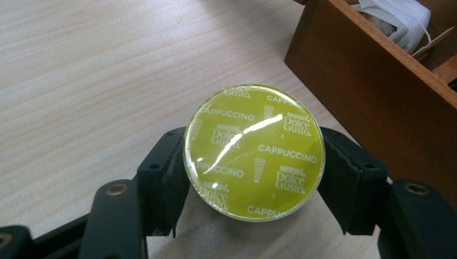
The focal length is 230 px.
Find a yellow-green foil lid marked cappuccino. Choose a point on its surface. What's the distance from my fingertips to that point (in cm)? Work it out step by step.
Where the fingertips would meet: pixel (248, 145), depth ≈ 11.4 cm
Yellow-green foil lid marked cappuccino: pixel (254, 151), depth ≈ 7.8 cm
Ahead = object depth - fingertip depth = 7.8 - 11.4 = -3.6 cm
Right of the fingertips ≈ -0.1 cm
Down from the fingertips ≈ 0.0 cm
Straight-line distance = sqrt(ahead^2 + right^2 + down^2) = sqrt((-3.6)^2 + (-0.1)^2 + 0.0^2) = 3.6 cm
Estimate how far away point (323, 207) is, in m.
0.116
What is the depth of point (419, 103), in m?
0.094
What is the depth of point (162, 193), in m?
0.067
